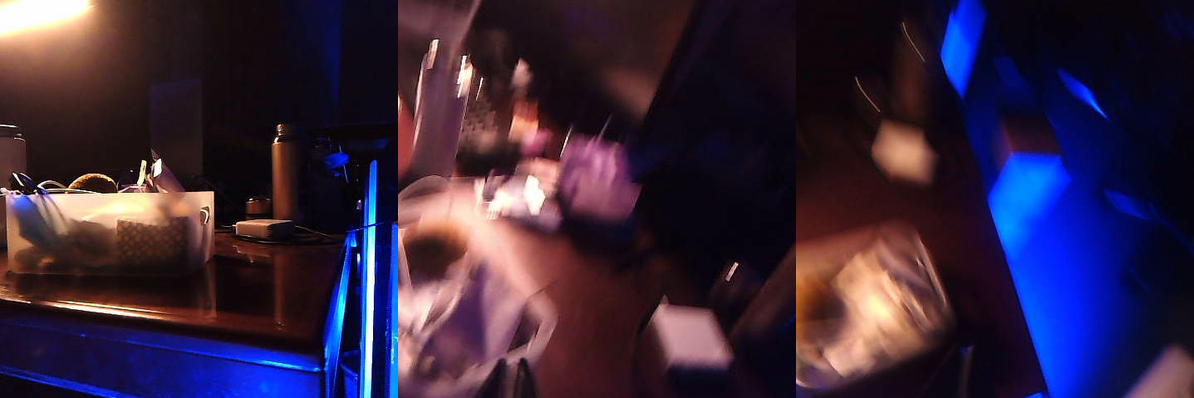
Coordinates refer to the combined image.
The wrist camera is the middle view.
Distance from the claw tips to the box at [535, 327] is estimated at 35.4 cm.
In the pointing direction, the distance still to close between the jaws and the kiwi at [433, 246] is 30.5 cm.
